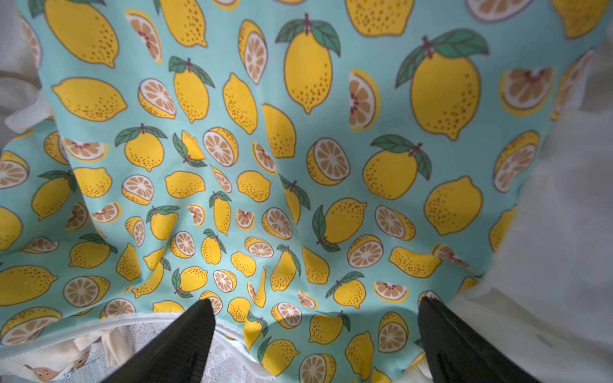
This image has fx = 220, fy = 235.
In the wrist view, how should the gripper be shifted to sit in line with the lemon fabric @ (205, 178) in cm? 7 left, then 3 up
I need the approach-axis distance from the fingertips to the lemon fabric @ (205, 178). Measure in cm. 6
